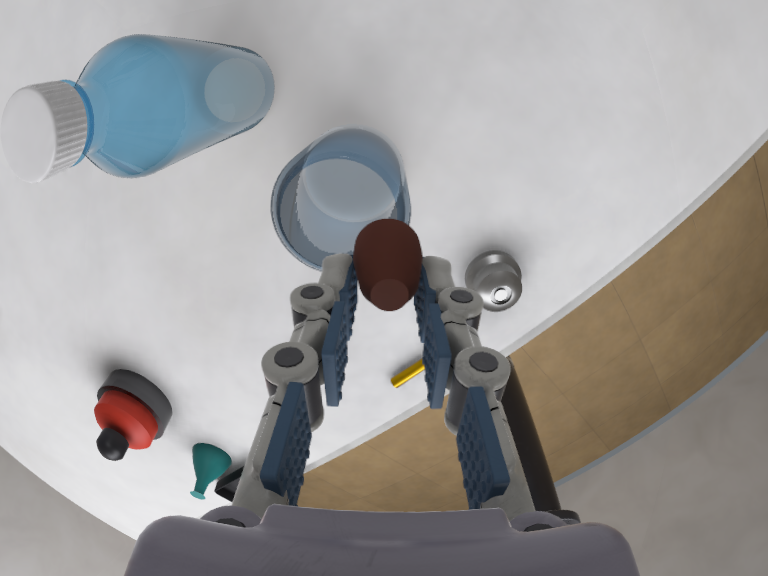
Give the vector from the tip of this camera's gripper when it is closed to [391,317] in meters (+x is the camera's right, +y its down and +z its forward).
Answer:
(0.006, 0.020, 0.197)

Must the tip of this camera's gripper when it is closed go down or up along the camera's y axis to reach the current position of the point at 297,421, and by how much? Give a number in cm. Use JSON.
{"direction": "down", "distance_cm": 2.5}

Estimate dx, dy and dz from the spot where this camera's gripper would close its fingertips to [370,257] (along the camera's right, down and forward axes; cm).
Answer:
(-0.5, -1.6, -1.6)

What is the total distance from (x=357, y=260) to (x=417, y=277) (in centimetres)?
2.2

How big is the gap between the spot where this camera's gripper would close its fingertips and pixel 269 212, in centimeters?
18.5

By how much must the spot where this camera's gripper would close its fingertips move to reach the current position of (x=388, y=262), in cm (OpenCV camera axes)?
(0.1, -1.4, -2.0)

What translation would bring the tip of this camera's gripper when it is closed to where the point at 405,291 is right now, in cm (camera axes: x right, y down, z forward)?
(0.6, -0.5, -2.1)

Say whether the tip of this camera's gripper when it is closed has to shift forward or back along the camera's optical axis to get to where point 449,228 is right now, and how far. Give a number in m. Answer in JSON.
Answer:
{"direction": "forward", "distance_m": 0.153}

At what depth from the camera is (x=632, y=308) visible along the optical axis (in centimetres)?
136.5

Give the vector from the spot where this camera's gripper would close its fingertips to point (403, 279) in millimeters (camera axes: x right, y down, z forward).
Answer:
(5, -9, -22)

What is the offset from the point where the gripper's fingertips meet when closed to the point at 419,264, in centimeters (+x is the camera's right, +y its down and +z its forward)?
(1.1, -1.4, -0.9)

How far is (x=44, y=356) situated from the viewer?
385 mm

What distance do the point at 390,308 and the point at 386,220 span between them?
0.120ft

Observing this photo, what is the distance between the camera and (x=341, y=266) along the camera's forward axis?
0.139 metres

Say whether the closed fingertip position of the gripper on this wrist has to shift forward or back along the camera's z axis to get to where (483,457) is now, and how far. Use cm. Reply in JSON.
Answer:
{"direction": "back", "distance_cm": 6.6}

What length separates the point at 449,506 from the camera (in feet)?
7.068

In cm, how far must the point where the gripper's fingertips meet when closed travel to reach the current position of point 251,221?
19.5

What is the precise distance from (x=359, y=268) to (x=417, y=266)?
0.064 feet

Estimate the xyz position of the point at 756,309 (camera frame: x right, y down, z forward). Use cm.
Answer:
(203.2, 11.7, 137.2)

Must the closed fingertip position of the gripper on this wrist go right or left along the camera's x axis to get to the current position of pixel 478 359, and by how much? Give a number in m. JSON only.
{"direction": "right", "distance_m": 0.024}
